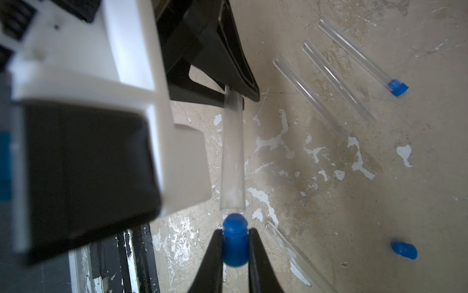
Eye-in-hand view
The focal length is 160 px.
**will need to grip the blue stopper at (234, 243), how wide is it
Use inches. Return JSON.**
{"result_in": 0.5}

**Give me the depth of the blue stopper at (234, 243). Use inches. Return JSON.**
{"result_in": 3.2}

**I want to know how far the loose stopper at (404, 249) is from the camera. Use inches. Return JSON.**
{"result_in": 8.2}

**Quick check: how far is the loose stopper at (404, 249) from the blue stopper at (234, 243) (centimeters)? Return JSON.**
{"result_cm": 26.3}

